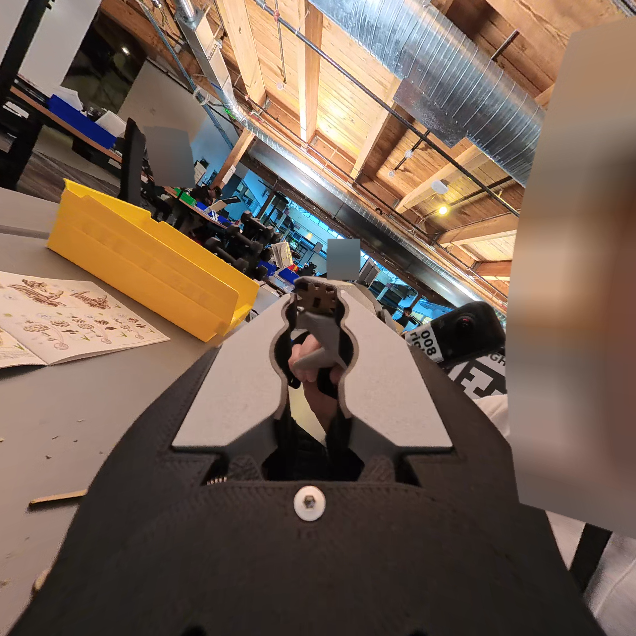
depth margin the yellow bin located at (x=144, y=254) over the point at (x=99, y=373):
14.3 centimetres
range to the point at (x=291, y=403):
41.4 centimetres
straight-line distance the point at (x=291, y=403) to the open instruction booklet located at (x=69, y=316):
29.2 centimetres
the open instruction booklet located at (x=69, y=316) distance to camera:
28.4 centimetres
